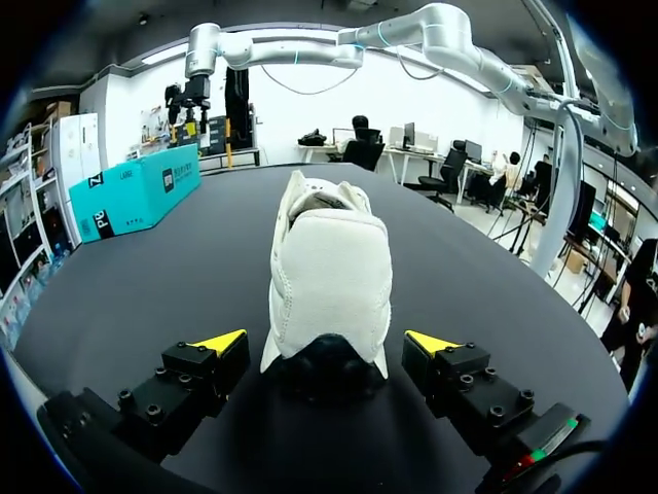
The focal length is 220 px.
### How far into the scene is the spot at pixel x=408, y=342, counting from the camera?
Roughly 11.1cm.

### Depth check: is the spot at pixel x=233, y=192 in front of the spot at pixel x=373, y=69 from the camera's point of view?
Yes.

### What is the depth value of the spot at pixel x=376, y=193?
Roughly 55.0cm.

### What's the distance from my viewpoint to the spot at pixel x=419, y=184?
Roughly 352.0cm.

### Which is farther out, the spot at pixel x=186, y=293 or the spot at pixel x=242, y=210?
The spot at pixel x=242, y=210.

